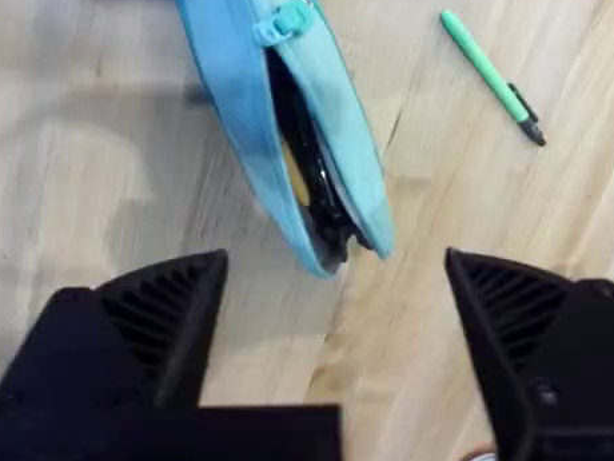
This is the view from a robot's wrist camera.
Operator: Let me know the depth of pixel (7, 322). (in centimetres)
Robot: 35.6
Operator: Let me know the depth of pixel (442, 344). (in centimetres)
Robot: 46.1
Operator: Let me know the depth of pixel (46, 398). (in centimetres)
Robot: 11.2
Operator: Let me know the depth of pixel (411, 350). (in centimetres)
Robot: 45.5
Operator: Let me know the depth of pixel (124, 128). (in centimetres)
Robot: 33.3
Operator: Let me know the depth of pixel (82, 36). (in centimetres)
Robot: 31.0
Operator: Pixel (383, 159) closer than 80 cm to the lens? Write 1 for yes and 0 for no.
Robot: 1
